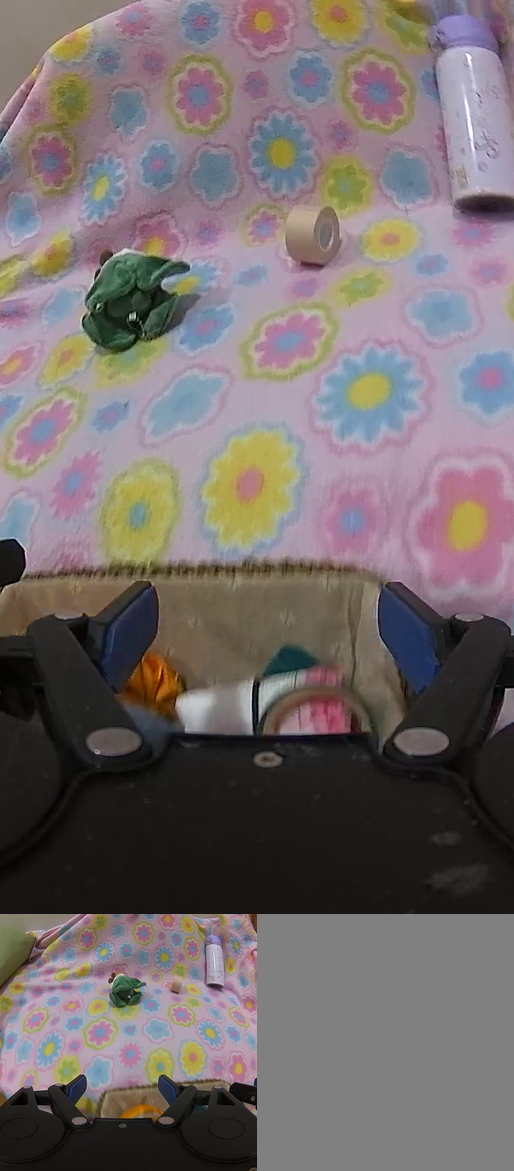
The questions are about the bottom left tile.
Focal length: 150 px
Question: Let me know the depth of the green plush toy at pixel 125,990.
a. 100.4 cm
b. 17.9 cm
c. 56.5 cm
d. 31.8 cm
Answer: d.

Question: Let me know the depth of the surface at 63,944.
a. 36.9 cm
b. 80.9 cm
Answer: a.

Question: Let me know the depth of the flowered blanket at pixel 102,1033.
a. 72.4 cm
b. 28.5 cm
c. 17.8 cm
d. 45.4 cm
Answer: b.

Question: Let me know the depth of the surface at 208,932.
a. 35.7 cm
b. 233.0 cm
c. 124.7 cm
d. 66.7 cm
Answer: a.

Question: Let me know the depth of the surface at 170,989.
a. 77.9 cm
b. 20.0 cm
c. 39.5 cm
Answer: c.

Question: Let me know the depth of the surface at 153,964.
a. 22.4 cm
b. 12.2 cm
c. 41.1 cm
d. 75.6 cm
Answer: c.

Question: Which of these two is further from the camera: the surface at 125,1085, the surface at 66,950?
a. the surface at 125,1085
b. the surface at 66,950
Answer: b.

Question: Tell me how far into the scene the surface at 213,1017 sits, measured from the camera.
a. 14.4 cm
b. 47.4 cm
c. 21.5 cm
d. 31.9 cm
Answer: d.

